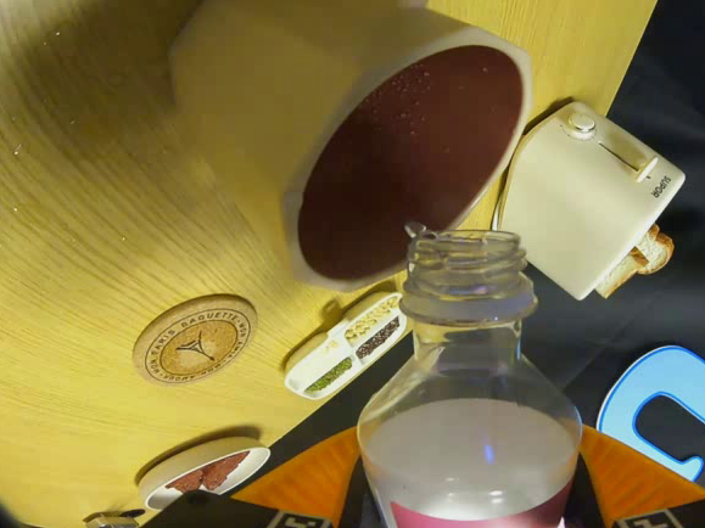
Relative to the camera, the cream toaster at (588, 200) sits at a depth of 31.6 cm.
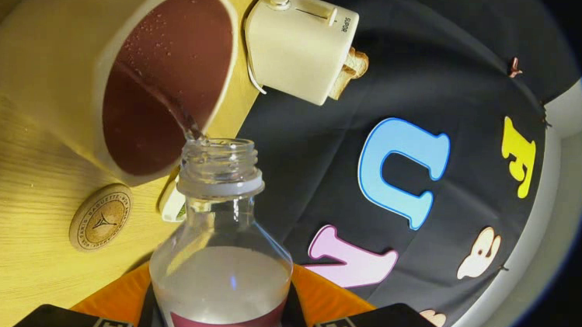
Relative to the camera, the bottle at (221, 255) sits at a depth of 8.9 cm.
